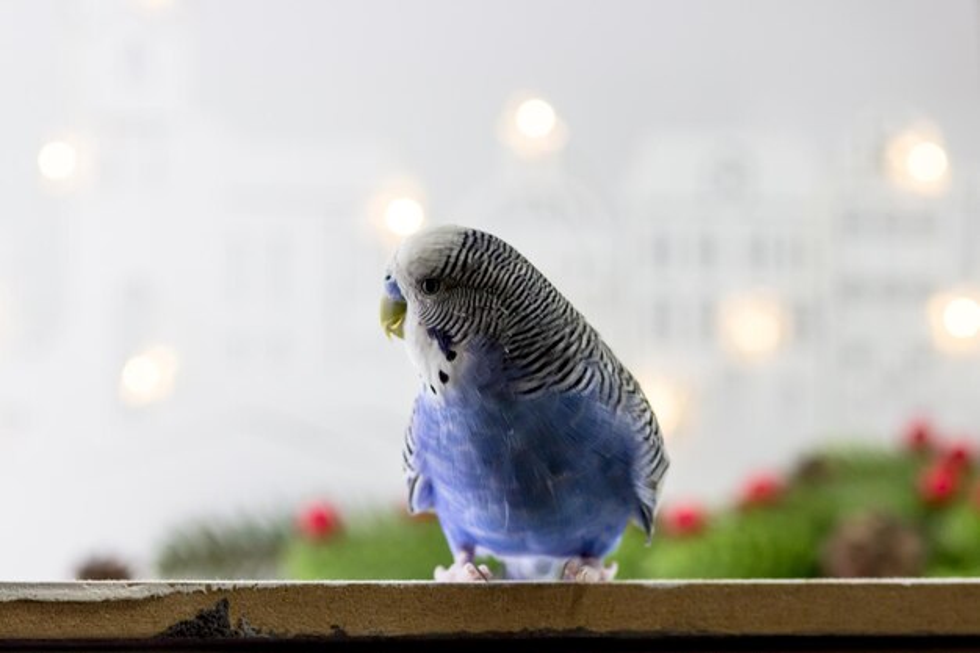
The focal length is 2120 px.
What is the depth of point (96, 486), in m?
1.02
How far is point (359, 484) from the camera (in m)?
1.04
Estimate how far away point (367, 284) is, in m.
1.04
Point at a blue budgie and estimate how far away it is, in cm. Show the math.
Pixel: (517, 412)
Edge pixels: (429, 230), (592, 578)
Apparent size = sqrt((592 - 429)^2 + (578 - 230)^2) = 384 px
True size: about 9.2 cm
Depth = focal length * true size / apparent size = 2120 * 9.2 / 384 = 50.8 cm
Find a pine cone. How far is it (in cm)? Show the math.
Pixel: (872, 548)
Edge pixels: (824, 550), (924, 547)
Apparent size = sqrt((924 - 824)^2 + (550 - 547)^2) = 100 px
True size: about 3.8 cm
Depth = focal length * true size / apparent size = 2120 * 3.8 / 100 = 80.6 cm
